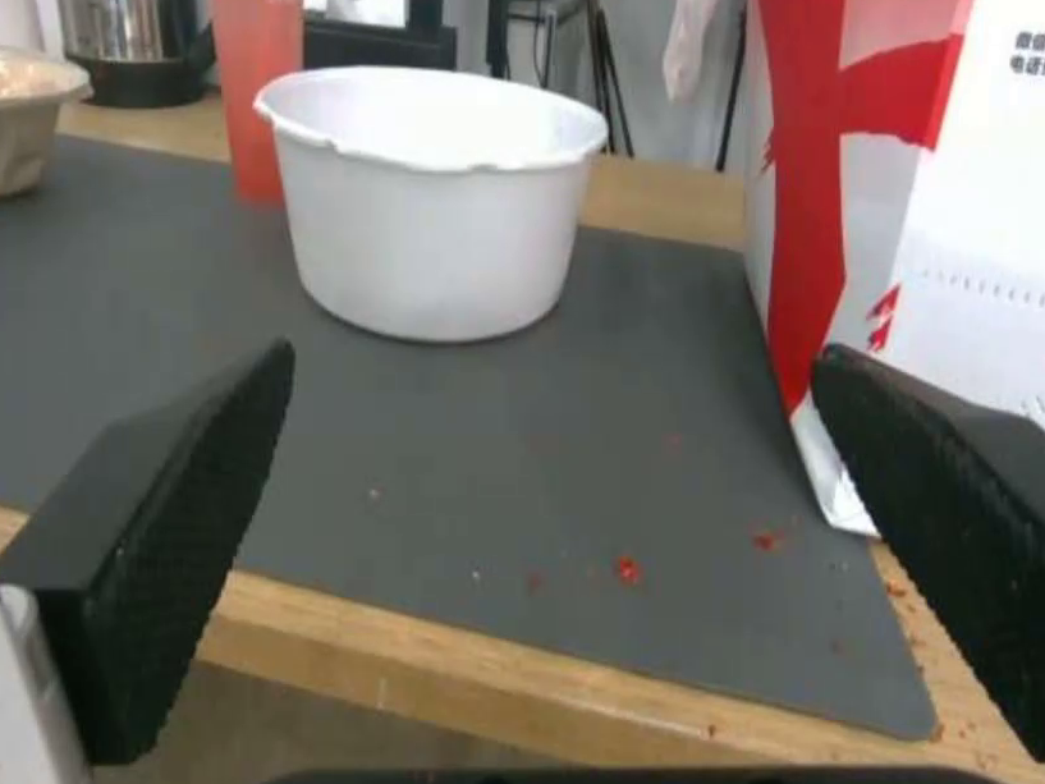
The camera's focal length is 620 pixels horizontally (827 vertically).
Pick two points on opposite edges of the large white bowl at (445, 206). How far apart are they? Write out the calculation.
True size ≈ 17.7 cm
Opposite edges: (284, 192), (577, 219)
Size in the image = sqrt((577 - 284)^2 + (219 - 192)^2) = 294 px
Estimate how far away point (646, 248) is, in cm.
54.7
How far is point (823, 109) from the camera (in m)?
0.275
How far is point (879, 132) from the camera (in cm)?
24.9
